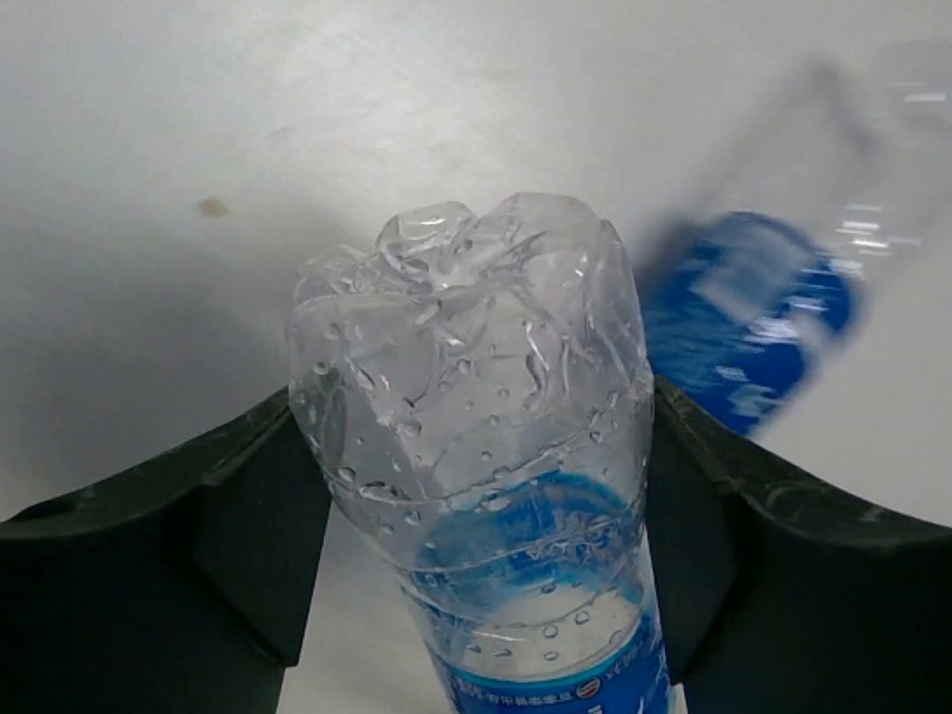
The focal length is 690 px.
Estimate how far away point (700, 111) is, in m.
0.263
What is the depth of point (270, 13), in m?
0.200
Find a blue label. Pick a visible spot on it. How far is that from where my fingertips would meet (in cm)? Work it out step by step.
Where the fingertips would meet: at (488, 388), depth ≈ 14.9 cm
Blue label: at (742, 321), depth ≈ 22.2 cm
Ahead = object depth − fingertip depth = 22.2 − 14.9 = 7.3 cm
Right of the fingertips ≈ 8.0 cm
Down from the fingertips ≈ -1.3 cm
Total distance = √(ahead² + right² + down²) = √(7.3² + 8.0² + (-1.3)²) = 10.9 cm
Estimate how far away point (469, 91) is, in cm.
22.7
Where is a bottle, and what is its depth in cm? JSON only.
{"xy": [835, 189], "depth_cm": 29.8}
